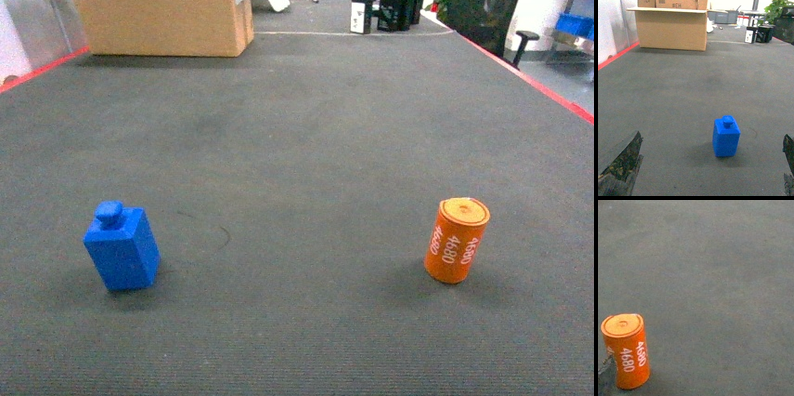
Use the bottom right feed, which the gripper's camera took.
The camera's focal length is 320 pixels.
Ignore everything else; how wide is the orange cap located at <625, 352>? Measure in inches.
Maybe 1.5 inches.
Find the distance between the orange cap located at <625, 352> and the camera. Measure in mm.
Roughly 342 millimetres from the viewpoint.
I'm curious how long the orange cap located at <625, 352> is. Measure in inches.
It's 3.4 inches long.
